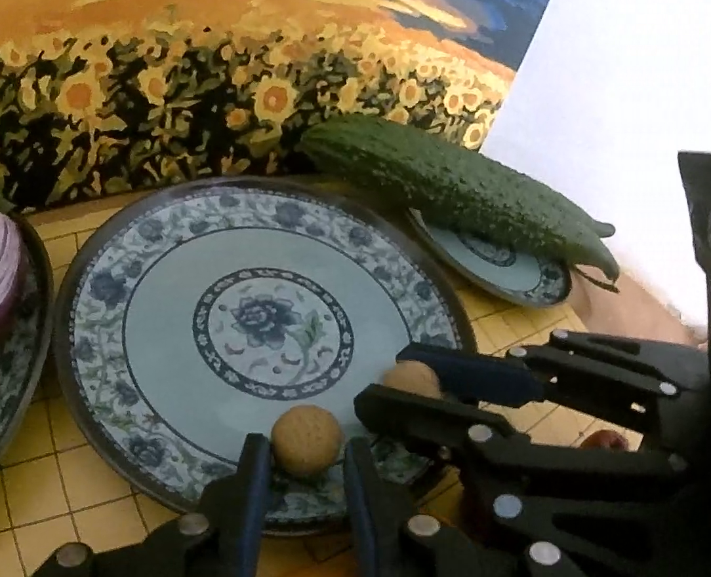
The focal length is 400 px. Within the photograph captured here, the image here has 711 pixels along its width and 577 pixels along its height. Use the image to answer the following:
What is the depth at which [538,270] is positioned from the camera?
0.282 meters

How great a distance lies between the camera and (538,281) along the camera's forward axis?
10.62 inches

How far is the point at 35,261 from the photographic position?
0.125m

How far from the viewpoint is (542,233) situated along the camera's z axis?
0.817 ft

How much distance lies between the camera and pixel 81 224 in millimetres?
170

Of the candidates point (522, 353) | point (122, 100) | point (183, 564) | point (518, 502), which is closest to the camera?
point (183, 564)

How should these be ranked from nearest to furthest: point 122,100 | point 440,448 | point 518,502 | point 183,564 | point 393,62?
1. point 183,564
2. point 518,502
3. point 440,448
4. point 122,100
5. point 393,62

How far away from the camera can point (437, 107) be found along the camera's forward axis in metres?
0.289

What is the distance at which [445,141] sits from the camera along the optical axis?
25.5 centimetres

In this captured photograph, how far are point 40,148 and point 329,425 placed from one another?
19.3 centimetres

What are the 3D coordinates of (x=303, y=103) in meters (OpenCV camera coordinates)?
(-0.029, -0.115, 0.229)

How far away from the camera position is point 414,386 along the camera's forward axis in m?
0.138

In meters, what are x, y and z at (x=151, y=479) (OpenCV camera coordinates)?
(-0.058, 0.054, 0.094)

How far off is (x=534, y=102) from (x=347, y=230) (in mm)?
257

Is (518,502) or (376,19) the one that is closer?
(518,502)

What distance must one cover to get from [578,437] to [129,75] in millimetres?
302

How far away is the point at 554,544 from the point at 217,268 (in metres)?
0.164

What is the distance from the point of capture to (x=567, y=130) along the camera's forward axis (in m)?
0.335

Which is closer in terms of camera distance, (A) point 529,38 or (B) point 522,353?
(B) point 522,353

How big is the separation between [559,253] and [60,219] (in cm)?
32.0

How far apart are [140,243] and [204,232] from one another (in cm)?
3.3

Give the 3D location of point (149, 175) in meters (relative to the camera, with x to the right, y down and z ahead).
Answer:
(-0.115, -0.069, 0.203)
